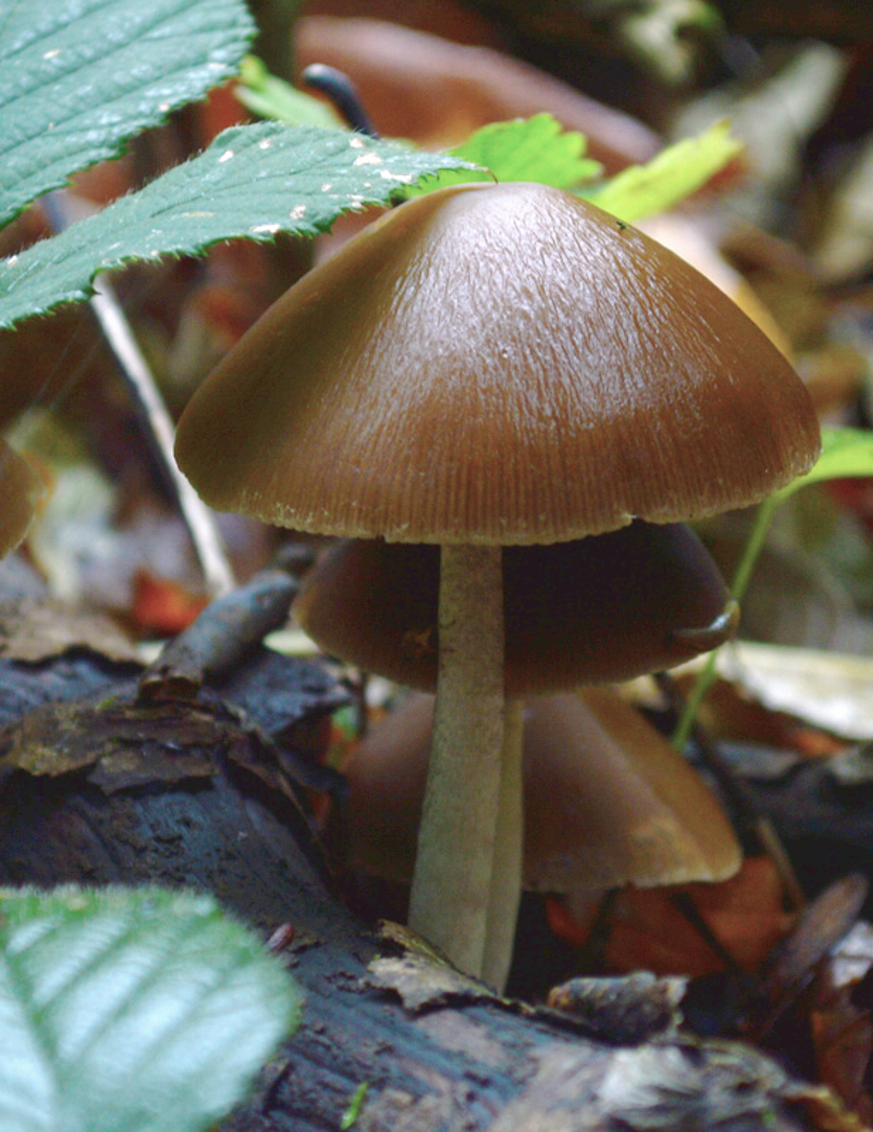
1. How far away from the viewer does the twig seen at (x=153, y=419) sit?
About 14.6 cm from the camera.
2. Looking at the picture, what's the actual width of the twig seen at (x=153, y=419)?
The twig seen at (x=153, y=419): about 0.2 cm.
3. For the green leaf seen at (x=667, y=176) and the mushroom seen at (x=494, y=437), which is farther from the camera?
The green leaf, I'd say.
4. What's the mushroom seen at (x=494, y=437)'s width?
Something like 4.5 cm.
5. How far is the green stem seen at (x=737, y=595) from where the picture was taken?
The depth is 12.8 cm.
